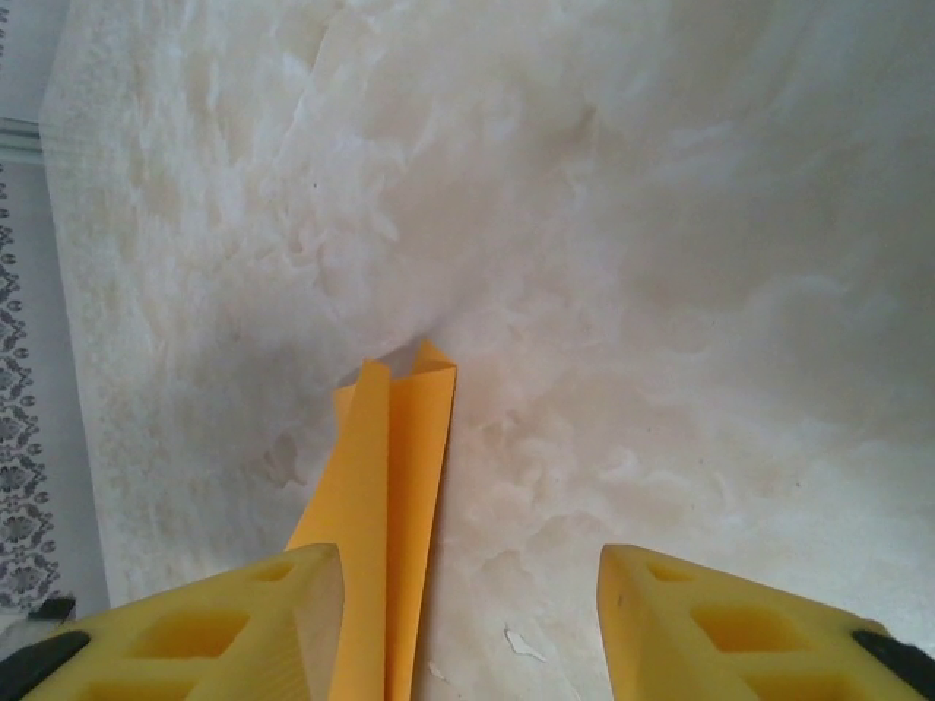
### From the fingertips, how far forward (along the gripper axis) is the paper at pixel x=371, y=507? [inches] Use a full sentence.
The approach depth from the fingertips to the paper at pixel x=371, y=507 is about 3 in.

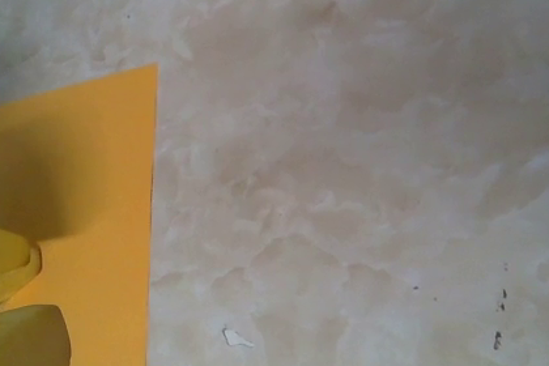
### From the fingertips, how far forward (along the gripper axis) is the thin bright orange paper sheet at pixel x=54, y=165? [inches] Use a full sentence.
The approach depth from the fingertips to the thin bright orange paper sheet at pixel x=54, y=165 is about 8 in.

